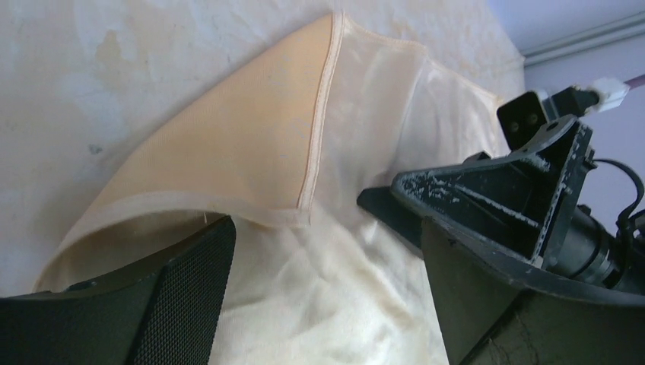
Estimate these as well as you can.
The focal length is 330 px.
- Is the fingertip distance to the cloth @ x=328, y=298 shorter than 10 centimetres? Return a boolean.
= true
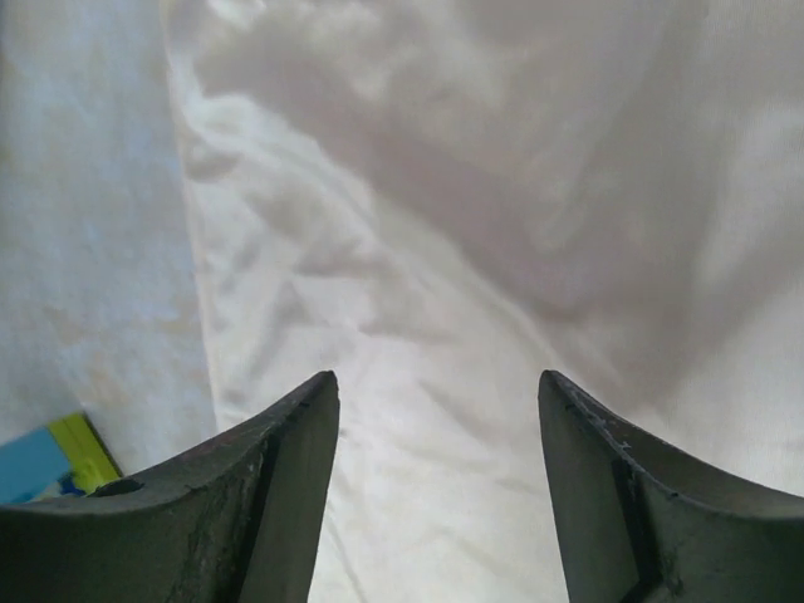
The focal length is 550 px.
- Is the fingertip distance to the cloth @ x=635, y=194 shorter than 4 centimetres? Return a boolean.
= false
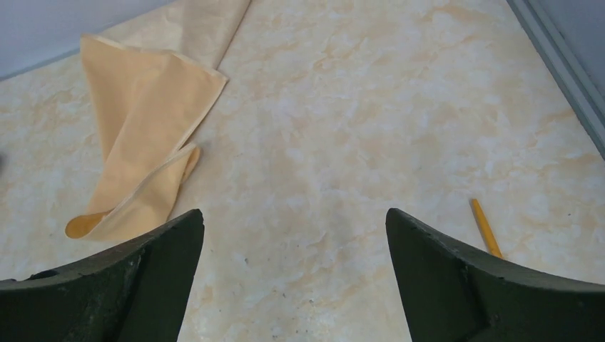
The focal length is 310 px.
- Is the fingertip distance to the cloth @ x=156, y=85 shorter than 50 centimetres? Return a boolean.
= true
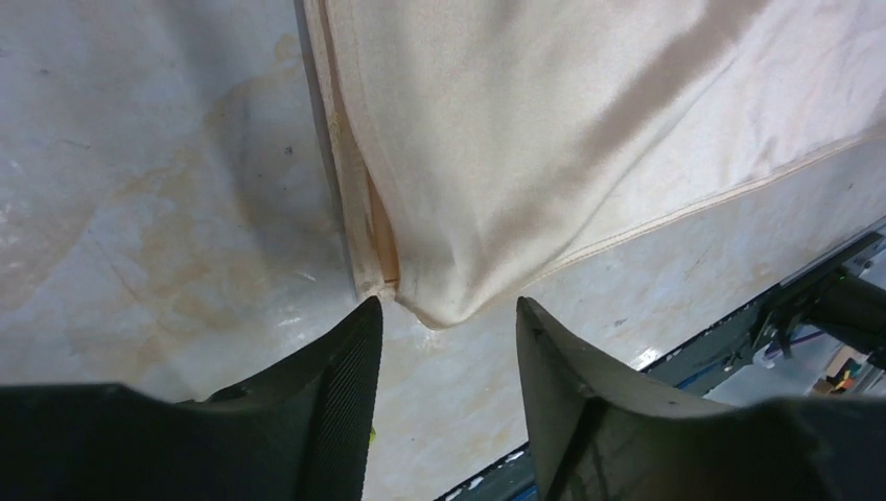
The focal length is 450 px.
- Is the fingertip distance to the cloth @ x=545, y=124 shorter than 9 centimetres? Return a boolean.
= true
